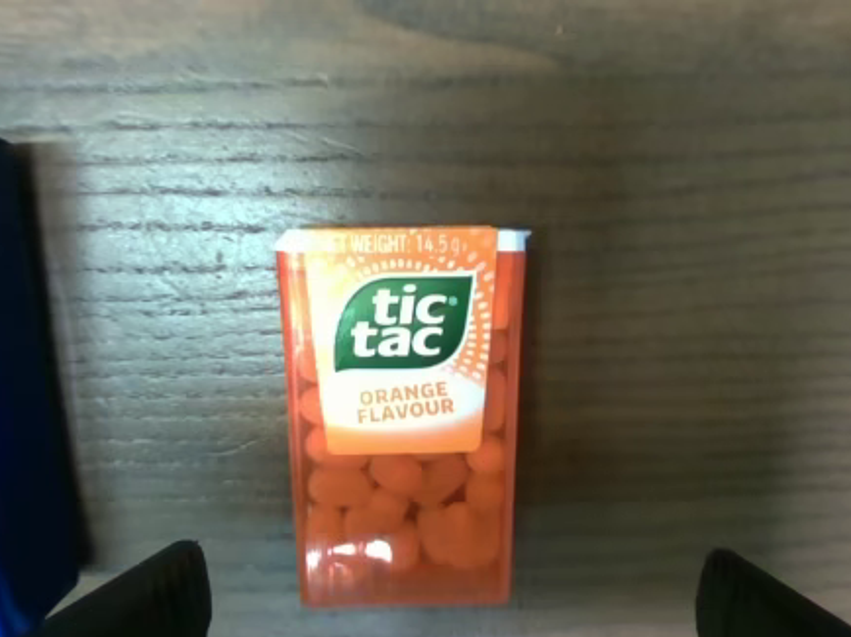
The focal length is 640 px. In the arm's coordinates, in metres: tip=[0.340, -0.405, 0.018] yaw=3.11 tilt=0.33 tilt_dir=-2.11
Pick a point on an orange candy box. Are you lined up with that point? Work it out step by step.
Orange candy box: pixel (404, 410)
Where the gripper would land: (435, 563)
Error right in the picture ≈ -0.005 m
Error up in the picture ≈ 0.027 m
Picture right, in the arm's axes = (cos(yaw), sin(yaw)) = (cos(3.11), sin(3.11)) = (-1.000, 0.032)
Picture up, in the arm's axes = (-sin(yaw), cos(yaw)) = (-0.032, -1.000)
Move = error right × picture right + error up × picture up = -0.005 × (-1.000, 0.032) + 0.027 × (-0.032, -1.000) = (0.004, -0.027) m
New position = tip + move = (0.340, -0.405) + (0.004, -0.027) = (0.344, -0.432) m
Length of the move = √(0.004² + (-0.027)²) = 0.027 m
Lined up (within 0.02 m)? 0.027 ≥ 0.02, so no
